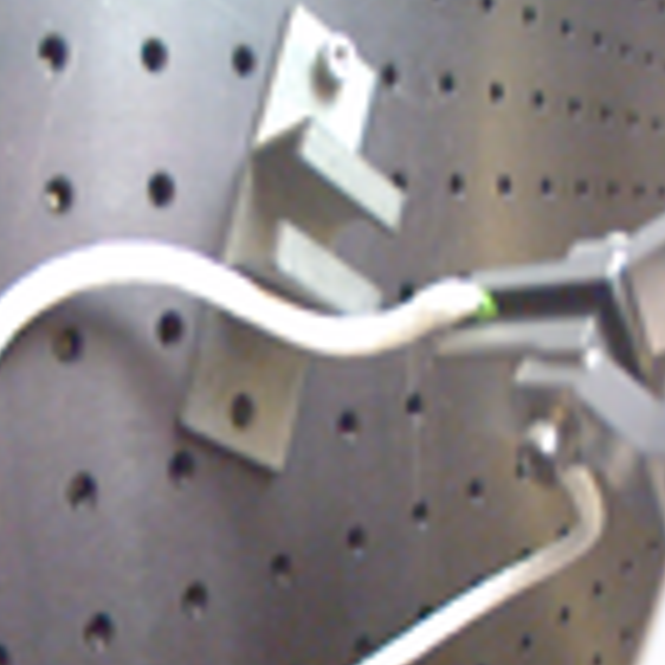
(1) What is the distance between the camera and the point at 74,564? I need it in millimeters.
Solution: Seen from the camera, the point at 74,564 lies at a depth of 140 mm.
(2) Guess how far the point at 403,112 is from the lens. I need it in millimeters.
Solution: The point at 403,112 sits 201 mm from the camera.
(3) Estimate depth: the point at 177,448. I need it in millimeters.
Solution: The range from the camera to the point at 177,448 is 156 mm.
